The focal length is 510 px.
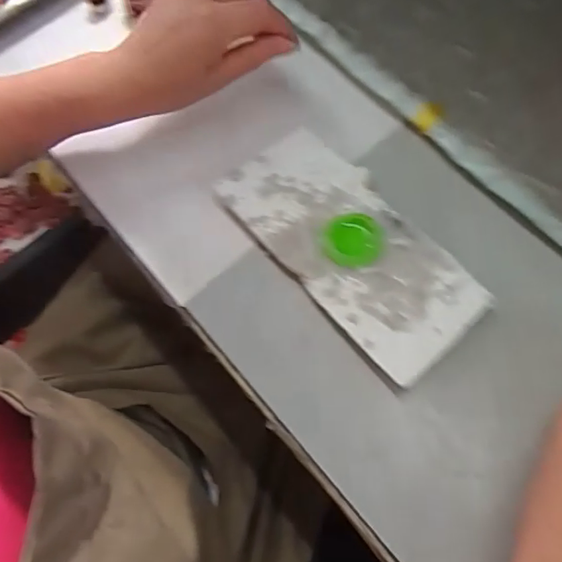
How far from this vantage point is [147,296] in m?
0.600

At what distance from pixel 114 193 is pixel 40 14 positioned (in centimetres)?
22.5

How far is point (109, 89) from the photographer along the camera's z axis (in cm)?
36.2

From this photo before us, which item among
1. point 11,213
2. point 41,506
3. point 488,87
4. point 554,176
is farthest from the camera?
point 11,213

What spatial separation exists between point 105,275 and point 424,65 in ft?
1.380

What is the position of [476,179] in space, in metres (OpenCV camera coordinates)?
(0.138, -0.072, 0.360)

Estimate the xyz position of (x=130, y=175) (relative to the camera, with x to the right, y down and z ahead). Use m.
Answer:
(-0.121, -0.084, 0.411)

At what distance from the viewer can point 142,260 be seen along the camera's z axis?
38.2 centimetres

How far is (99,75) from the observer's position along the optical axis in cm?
36.4

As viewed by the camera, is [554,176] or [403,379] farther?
[554,176]

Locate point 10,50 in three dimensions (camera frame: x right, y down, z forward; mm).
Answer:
(-262, -224, 496)

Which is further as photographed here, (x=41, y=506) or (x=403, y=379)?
(x=403, y=379)

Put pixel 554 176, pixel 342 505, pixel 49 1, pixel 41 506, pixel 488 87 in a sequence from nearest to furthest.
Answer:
pixel 41 506
pixel 342 505
pixel 554 176
pixel 488 87
pixel 49 1

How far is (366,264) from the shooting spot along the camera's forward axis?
339mm

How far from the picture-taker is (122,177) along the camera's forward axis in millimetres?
415

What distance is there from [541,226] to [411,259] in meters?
0.090

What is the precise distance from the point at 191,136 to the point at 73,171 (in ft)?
0.345

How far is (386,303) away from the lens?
1.086 feet

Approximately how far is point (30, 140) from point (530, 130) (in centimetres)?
36.5

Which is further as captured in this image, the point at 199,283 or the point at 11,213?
the point at 11,213

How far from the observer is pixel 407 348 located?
31.7 centimetres

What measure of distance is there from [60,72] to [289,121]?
17.1cm

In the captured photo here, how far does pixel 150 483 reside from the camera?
32.3 centimetres
